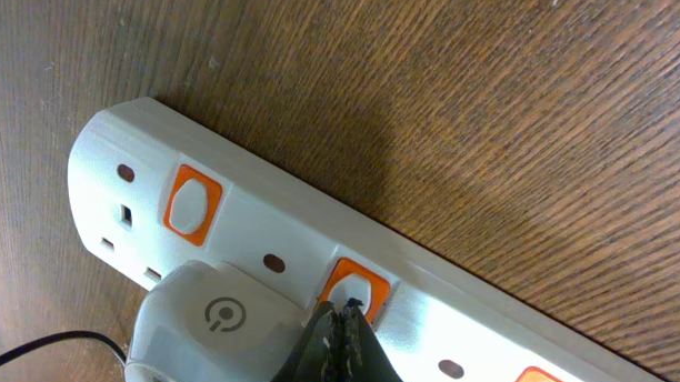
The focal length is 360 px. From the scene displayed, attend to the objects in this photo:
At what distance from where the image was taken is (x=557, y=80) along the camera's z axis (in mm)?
78

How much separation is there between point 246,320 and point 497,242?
0.071 m

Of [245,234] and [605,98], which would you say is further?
[245,234]

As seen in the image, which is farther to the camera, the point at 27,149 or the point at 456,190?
the point at 27,149

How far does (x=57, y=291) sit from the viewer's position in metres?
0.261

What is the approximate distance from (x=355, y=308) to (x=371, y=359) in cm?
2.3

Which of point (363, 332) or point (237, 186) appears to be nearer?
point (363, 332)

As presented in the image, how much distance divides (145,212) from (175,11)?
63 millimetres

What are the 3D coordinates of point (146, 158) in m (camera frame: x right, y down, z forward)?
(-0.058, -0.010, 0.108)

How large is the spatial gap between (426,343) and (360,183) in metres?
0.049

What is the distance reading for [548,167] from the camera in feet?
0.286

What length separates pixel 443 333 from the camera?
0.315 ft

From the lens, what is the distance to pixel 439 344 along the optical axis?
0.098 m

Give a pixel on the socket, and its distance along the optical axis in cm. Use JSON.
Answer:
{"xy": [267, 212], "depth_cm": 10.1}

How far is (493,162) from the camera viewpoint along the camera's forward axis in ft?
0.302

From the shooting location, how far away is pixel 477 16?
79 millimetres

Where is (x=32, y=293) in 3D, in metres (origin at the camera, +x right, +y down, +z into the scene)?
(-0.245, 0.082, 0.286)

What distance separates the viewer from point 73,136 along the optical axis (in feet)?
0.534
